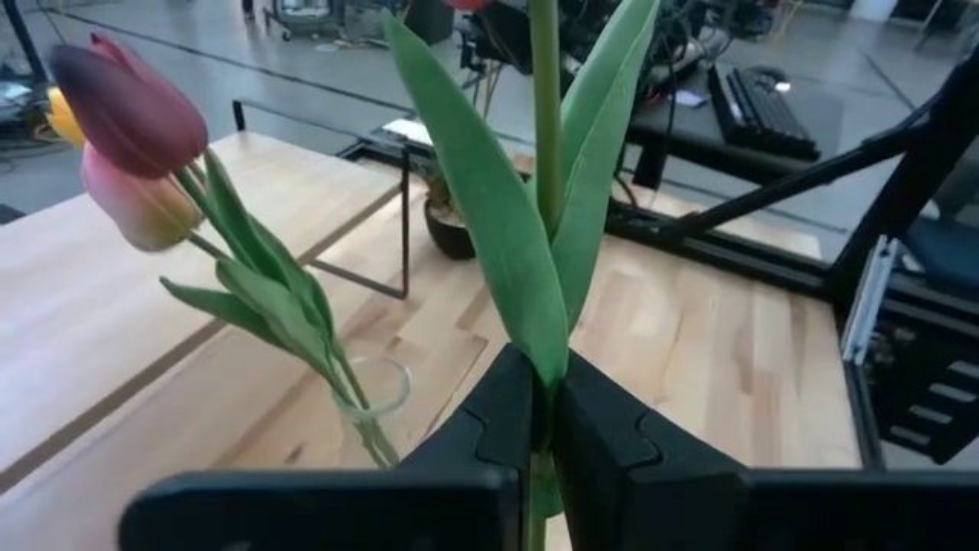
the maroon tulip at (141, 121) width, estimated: 3 centimeters
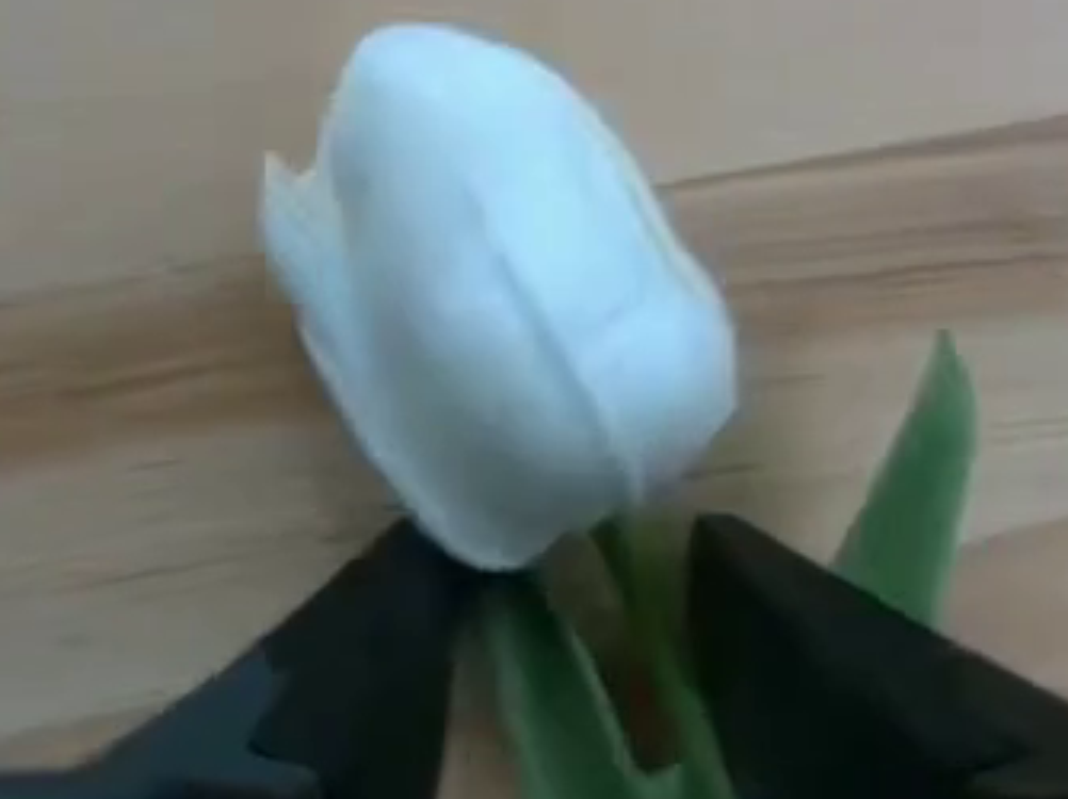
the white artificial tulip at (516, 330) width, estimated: 3 centimeters
